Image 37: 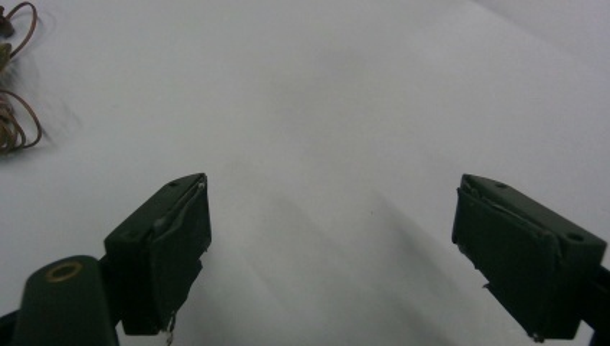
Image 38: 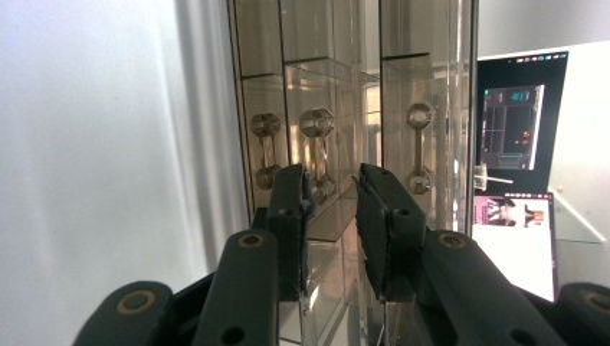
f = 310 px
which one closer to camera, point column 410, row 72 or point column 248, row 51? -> Point column 410, row 72
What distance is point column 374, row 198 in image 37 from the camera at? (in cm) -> ~12.8 cm
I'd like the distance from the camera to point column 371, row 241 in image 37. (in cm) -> ~12.1 cm
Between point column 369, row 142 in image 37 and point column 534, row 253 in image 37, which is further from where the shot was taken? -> Point column 369, row 142 in image 37
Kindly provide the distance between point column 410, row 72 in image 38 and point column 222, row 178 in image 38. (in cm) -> ~9.6 cm
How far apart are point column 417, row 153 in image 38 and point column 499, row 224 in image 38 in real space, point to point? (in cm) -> ~237.8 cm
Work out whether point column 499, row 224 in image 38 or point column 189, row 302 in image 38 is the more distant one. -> Point column 499, row 224 in image 38
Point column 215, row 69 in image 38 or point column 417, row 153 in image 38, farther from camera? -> Point column 215, row 69 in image 38
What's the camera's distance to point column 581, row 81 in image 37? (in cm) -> ~15.5 cm
